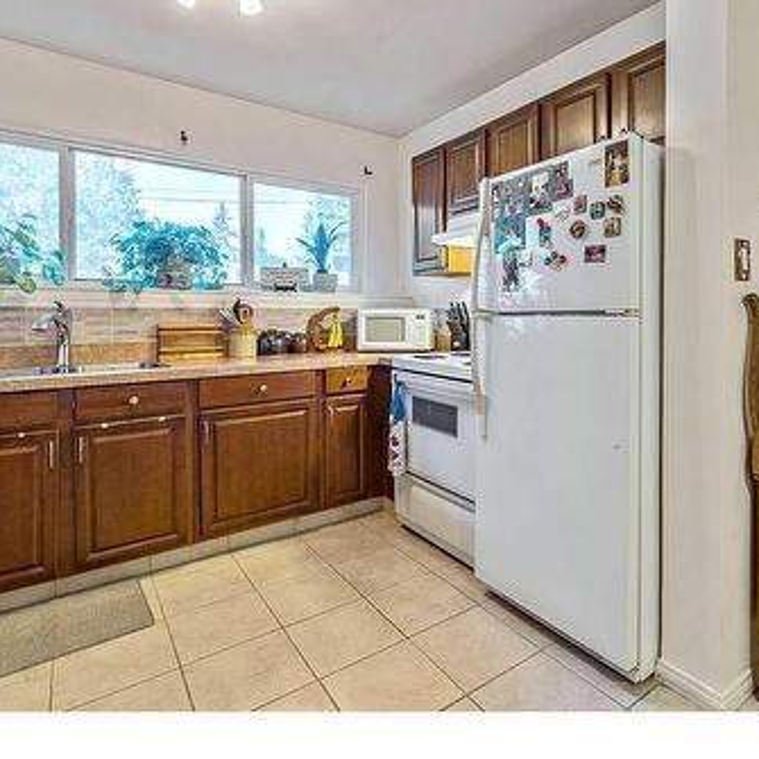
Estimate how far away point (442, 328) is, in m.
3.286
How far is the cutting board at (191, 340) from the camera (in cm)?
280.7
